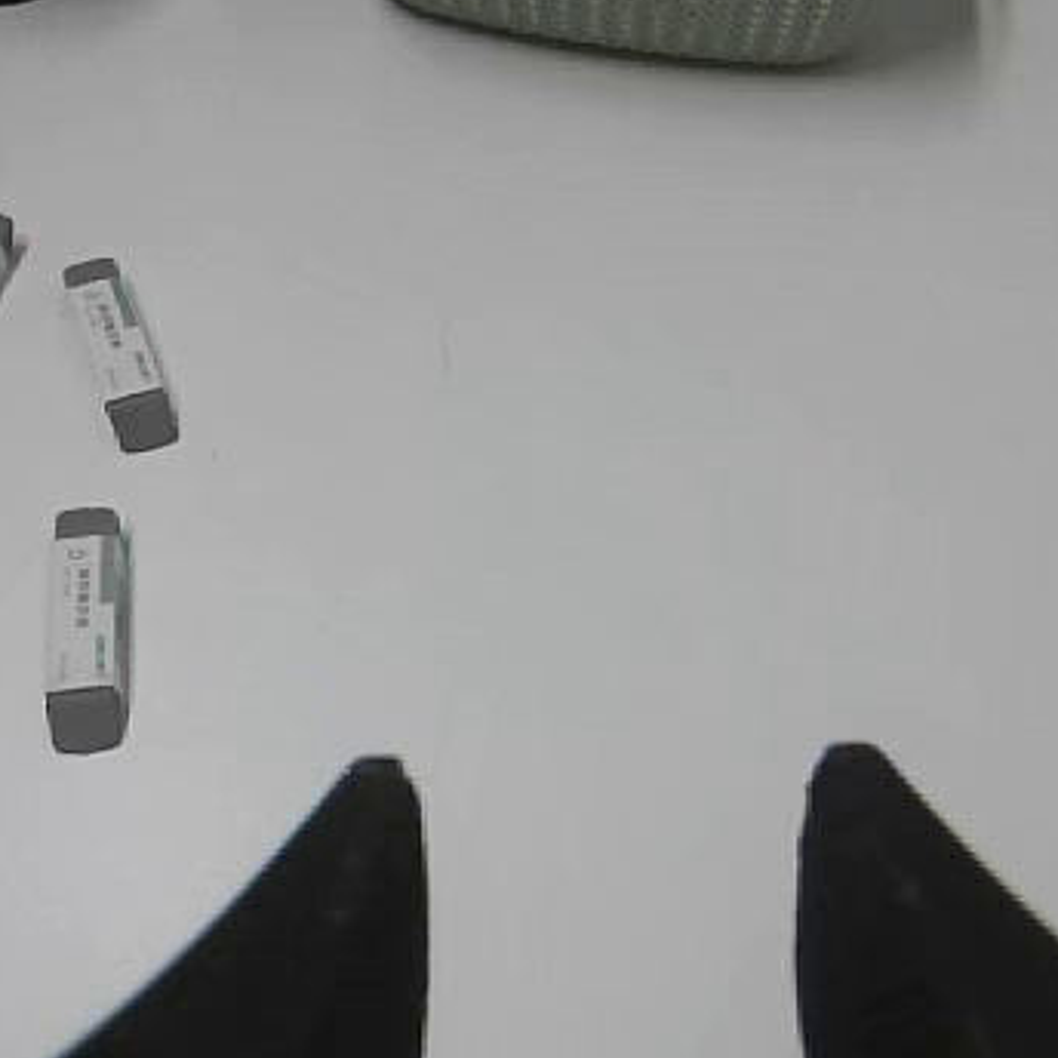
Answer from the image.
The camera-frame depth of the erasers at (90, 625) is 35.4 centimeters.
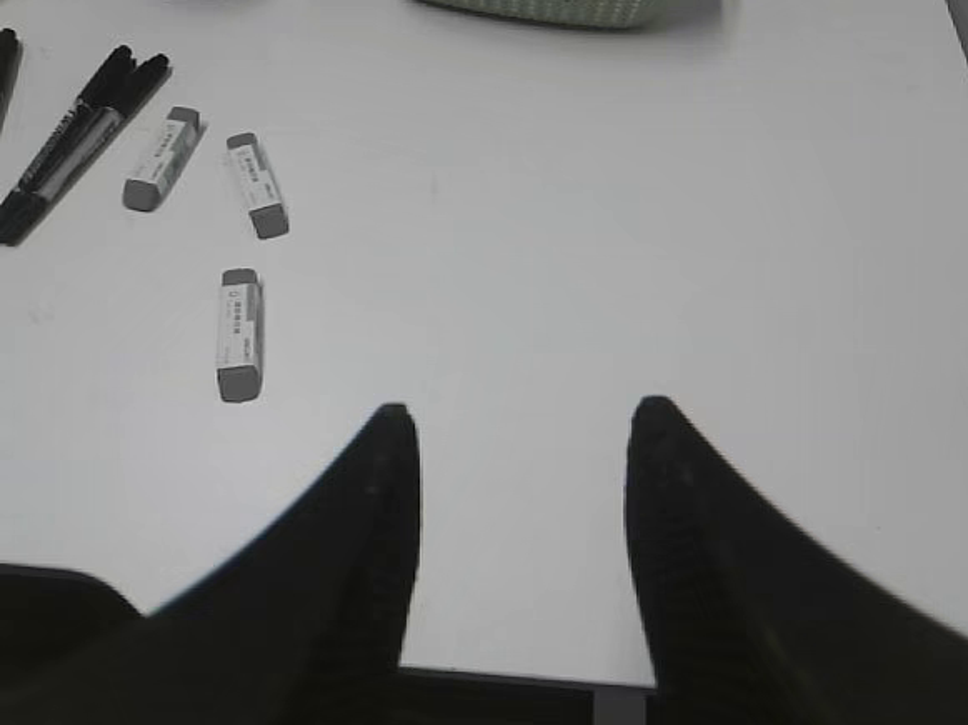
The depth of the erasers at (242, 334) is 35.3 centimeters.
